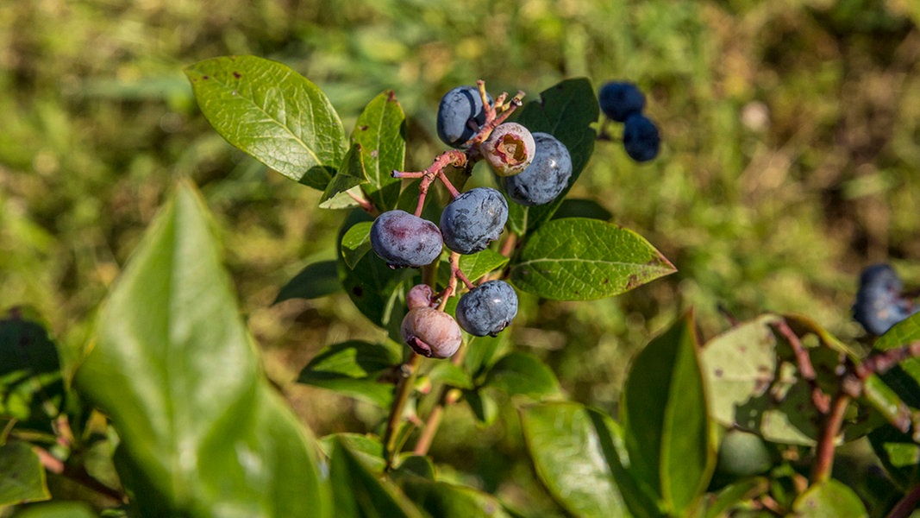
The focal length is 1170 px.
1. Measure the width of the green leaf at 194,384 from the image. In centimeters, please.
2.4 cm
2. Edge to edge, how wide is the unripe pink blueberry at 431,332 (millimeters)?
Looks like 12 mm.
